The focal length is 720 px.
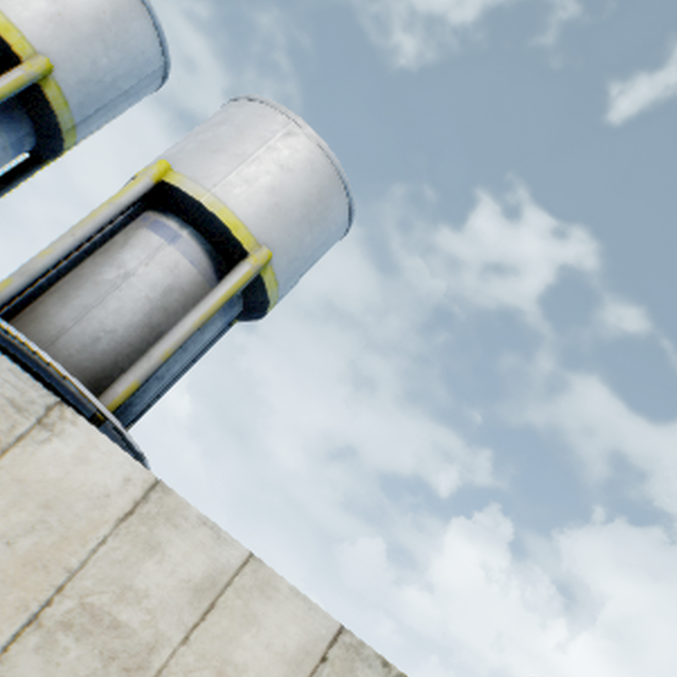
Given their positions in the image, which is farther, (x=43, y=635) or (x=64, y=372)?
(x=64, y=372)

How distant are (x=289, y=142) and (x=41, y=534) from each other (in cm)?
1118

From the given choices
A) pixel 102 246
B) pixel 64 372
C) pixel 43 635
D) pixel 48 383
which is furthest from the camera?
pixel 102 246

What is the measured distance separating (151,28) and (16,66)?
319 centimetres

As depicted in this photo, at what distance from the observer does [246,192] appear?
1553 centimetres

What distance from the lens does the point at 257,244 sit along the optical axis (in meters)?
15.5

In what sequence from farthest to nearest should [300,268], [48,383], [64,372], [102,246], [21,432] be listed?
1. [300,268]
2. [102,246]
3. [48,383]
4. [64,372]
5. [21,432]

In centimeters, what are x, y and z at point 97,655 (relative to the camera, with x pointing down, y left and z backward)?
(289, 215, -683)

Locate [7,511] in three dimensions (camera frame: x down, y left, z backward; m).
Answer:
(1.60, 2.99, -7.05)

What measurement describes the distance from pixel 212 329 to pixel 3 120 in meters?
5.92

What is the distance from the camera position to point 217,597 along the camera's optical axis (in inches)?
286

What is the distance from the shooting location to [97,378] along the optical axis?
46.1 feet

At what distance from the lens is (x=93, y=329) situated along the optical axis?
46.3 feet

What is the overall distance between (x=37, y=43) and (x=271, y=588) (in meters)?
12.9

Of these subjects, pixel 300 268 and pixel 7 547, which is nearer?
pixel 7 547

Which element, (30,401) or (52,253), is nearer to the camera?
(30,401)

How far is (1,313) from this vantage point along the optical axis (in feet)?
47.7

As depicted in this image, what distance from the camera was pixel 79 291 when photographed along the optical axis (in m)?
14.4

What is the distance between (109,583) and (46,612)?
55 cm

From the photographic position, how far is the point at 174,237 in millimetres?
15226

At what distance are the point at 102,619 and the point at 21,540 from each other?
103 cm

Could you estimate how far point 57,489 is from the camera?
7.23m

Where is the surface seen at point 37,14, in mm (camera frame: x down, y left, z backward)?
(-6494, 5936, -15616)
